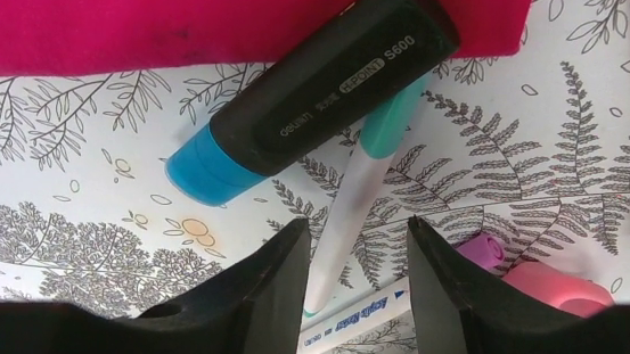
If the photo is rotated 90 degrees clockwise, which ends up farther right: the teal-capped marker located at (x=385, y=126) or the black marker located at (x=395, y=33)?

The black marker

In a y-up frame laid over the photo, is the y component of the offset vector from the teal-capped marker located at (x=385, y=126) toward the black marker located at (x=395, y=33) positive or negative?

Positive

